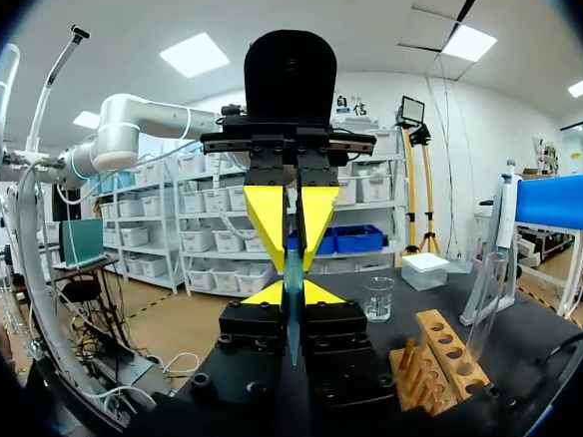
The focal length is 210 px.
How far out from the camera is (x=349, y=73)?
2.122 m

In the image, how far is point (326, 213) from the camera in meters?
0.098

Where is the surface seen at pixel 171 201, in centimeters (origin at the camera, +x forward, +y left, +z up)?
(239.4, 155.1, 20.7)

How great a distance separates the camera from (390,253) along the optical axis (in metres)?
2.130

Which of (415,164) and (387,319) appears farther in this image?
(415,164)

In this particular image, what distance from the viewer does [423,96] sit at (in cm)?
197.6

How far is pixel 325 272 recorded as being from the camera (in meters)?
2.051

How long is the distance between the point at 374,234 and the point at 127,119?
1.774 meters

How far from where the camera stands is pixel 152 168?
2151mm

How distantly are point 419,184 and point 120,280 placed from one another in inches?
173.67

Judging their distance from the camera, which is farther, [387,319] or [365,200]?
[365,200]

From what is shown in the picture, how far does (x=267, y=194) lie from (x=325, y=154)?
5.5 cm

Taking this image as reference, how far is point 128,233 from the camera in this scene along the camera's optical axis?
7.607 ft

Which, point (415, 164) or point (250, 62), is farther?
point (415, 164)

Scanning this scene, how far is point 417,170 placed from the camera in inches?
81.27

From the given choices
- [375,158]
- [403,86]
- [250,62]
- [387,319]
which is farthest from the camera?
[403,86]

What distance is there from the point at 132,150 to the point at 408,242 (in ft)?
6.391

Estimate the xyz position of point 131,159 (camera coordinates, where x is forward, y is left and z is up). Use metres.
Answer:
(0.385, 0.389, 0.137)

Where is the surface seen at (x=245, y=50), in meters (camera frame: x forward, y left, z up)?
(1.629, 0.494, 1.732)

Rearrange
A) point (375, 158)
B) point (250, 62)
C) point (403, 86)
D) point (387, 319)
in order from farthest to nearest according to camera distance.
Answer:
point (403, 86)
point (375, 158)
point (387, 319)
point (250, 62)

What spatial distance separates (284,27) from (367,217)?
217.8cm

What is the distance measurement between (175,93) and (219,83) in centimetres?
66.1

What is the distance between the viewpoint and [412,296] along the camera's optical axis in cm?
43.9
